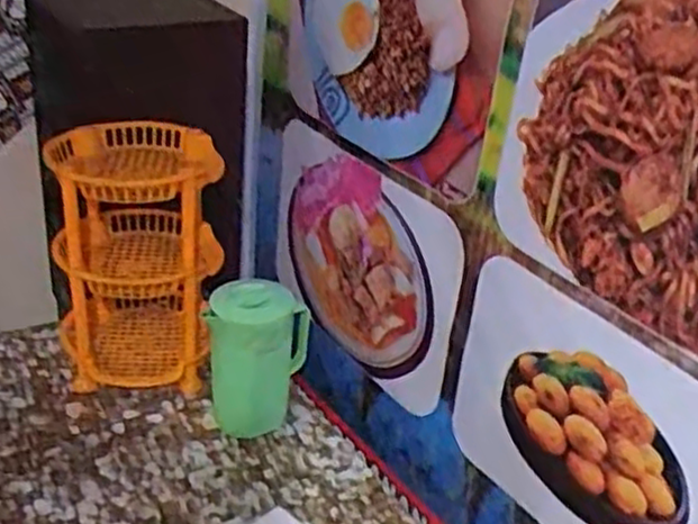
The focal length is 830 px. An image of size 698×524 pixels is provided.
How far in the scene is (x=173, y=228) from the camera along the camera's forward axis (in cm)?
129.1

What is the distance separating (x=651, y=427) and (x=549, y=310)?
22.4 centimetres

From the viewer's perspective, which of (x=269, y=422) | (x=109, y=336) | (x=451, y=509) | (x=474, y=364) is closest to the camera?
(x=269, y=422)

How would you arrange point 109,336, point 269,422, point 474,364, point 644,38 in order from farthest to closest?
point 474,364 > point 109,336 > point 269,422 > point 644,38

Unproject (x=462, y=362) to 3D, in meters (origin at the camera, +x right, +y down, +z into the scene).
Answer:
(0.202, 0.179, 1.473)

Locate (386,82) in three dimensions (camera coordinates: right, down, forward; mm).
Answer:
(63, -304, 1409)

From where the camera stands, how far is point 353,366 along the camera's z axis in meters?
1.667

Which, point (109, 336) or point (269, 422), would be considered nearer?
point (269, 422)

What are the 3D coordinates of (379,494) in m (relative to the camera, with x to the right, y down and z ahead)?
(0.039, 0.301, 1.077)

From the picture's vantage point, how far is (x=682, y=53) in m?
0.969

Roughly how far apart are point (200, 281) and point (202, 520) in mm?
341

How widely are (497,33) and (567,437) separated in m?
0.638

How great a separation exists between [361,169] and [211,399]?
57.7 cm

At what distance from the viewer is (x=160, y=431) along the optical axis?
1.145 meters

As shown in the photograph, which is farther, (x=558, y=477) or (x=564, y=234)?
(x=558, y=477)

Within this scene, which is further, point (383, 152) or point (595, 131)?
point (383, 152)

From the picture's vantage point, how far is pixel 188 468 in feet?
3.585

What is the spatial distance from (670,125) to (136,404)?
0.813 metres

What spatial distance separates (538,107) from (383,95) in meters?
0.347

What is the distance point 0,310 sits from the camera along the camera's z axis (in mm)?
1700

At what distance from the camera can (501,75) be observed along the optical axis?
1192mm

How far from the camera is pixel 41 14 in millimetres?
1489

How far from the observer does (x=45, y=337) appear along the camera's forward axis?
1266mm
